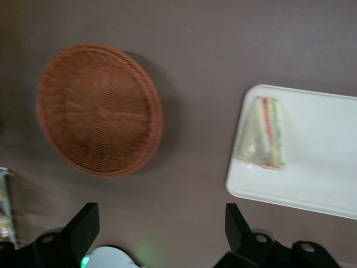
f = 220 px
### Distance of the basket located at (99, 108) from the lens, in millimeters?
It's 504 millimeters away.

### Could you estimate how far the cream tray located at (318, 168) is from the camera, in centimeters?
Somewhere near 47.0 centimeters.

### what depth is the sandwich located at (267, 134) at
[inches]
It's about 18.1 inches away.

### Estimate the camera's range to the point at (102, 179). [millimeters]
The depth is 580 millimeters.

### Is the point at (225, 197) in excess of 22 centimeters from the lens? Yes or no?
yes

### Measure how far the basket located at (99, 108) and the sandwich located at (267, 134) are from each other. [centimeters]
I'd say 38.1 centimeters.

